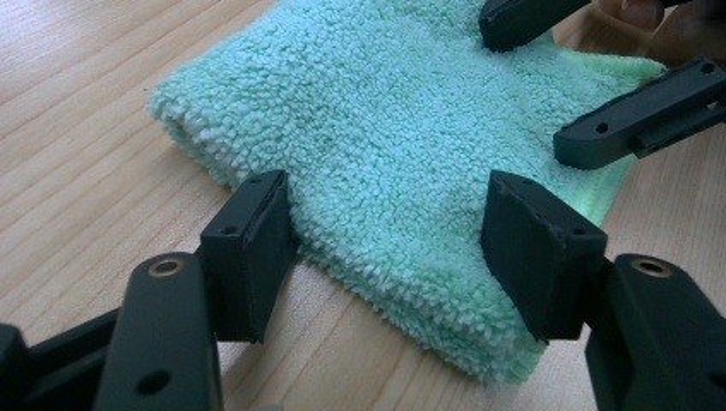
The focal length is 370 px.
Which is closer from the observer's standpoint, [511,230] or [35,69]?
[511,230]

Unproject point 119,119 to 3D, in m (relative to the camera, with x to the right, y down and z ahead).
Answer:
(-0.078, -0.028, 0.118)

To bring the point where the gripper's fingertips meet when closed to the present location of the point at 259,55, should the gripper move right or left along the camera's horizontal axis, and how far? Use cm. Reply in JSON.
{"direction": "left", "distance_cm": 3.1}

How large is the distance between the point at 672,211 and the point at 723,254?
2.1cm

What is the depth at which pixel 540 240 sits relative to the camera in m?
0.071

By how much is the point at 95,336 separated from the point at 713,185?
0.202m

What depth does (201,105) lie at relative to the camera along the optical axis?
0.291 feet

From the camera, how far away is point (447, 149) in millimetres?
103

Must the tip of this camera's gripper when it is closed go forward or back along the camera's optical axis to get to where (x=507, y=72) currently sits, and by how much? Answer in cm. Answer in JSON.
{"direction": "forward", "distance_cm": 1.8}

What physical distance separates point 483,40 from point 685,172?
0.320 feet

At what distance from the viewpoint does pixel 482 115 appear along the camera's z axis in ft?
0.366

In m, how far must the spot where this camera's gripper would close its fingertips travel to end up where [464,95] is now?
0.041

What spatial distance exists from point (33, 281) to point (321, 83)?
8.9 cm

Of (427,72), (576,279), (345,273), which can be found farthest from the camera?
(427,72)

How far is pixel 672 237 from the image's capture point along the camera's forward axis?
130mm

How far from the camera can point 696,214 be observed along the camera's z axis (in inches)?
5.36

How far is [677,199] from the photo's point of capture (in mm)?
138

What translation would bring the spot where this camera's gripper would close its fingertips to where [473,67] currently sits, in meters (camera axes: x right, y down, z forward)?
(0.032, -0.041, 0.016)

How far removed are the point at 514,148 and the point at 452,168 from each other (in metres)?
0.022

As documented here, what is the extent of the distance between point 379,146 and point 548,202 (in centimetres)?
4.4

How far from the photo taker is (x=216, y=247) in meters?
0.066

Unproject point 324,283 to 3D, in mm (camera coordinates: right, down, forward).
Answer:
(-11, 22, 103)

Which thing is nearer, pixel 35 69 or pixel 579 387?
pixel 579 387

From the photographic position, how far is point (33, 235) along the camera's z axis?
0.322ft

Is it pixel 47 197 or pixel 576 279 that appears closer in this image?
pixel 576 279

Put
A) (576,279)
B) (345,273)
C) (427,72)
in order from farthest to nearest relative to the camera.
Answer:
1. (427,72)
2. (345,273)
3. (576,279)

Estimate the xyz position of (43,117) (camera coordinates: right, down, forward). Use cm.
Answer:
(-9.9, -2.7, 11.4)
